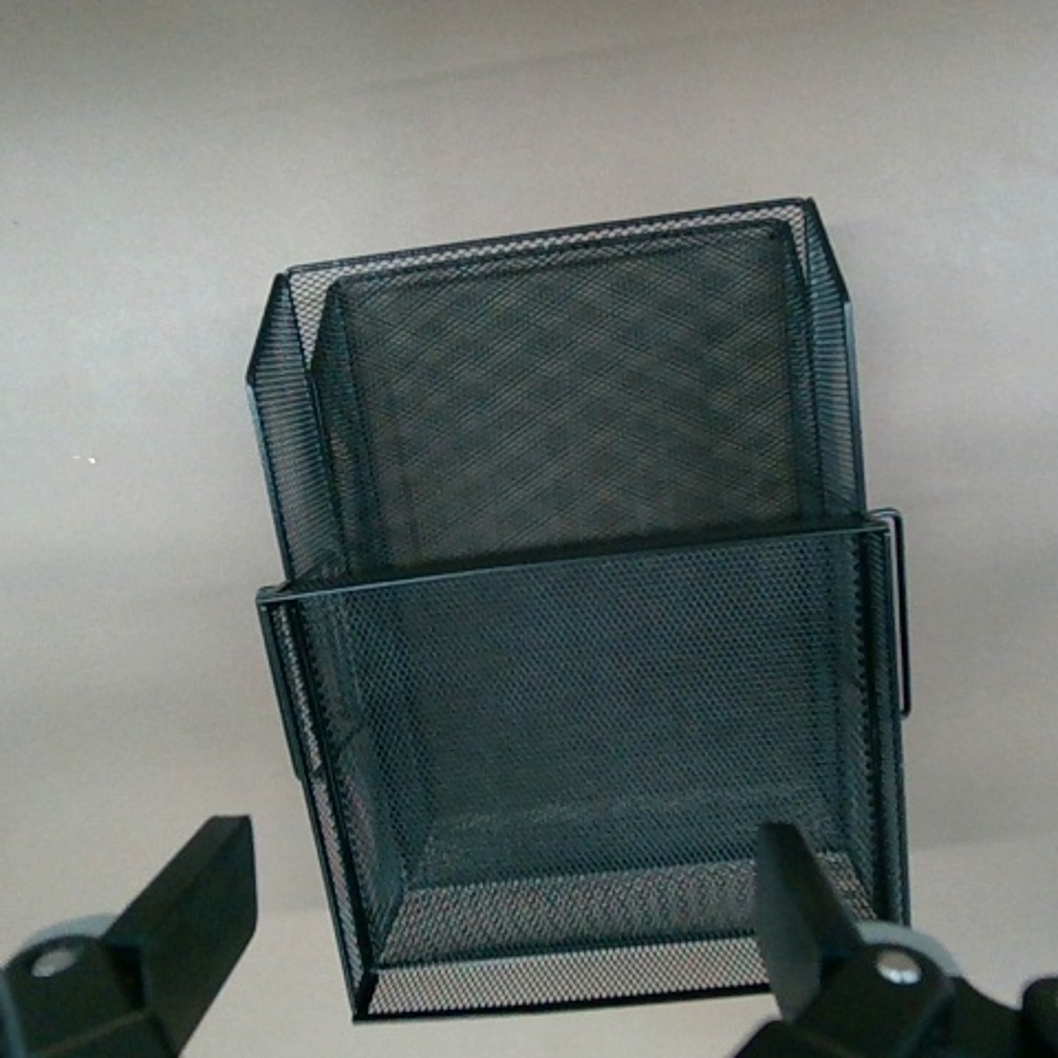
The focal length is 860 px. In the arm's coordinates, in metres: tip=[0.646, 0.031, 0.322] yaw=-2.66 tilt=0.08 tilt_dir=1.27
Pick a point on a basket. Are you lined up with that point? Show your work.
Basket: at (587, 620)
Where the gripper would land: (576, 541)
Error right in the picture ≈ 0.006 m
Error up in the picture ≈ -0.043 m
Picture right, in the arm's axes = (cos(yaw), sin(yaw)) = (cos(-2.66), sin(-2.66)) = (-0.886, -0.463)
Picture up, in the arm's axes = (-sin(yaw), cos(yaw)) = (0.463, -0.886)
Move = error right · picture right + error up · picture up = 0.006 · (-0.886, -0.463) + (-0.043) · (0.463, -0.886) = (-0.025, 0.035) m
Goal = tip + move = (0.646, 0.031) + (-0.025, 0.035) = (0.621, 0.066) m
Length of the move = √((-0.025)² + 0.035²) = 0.043 m
Lined up (within 0.02 m)? 0.043 ≥ 0.02, so no
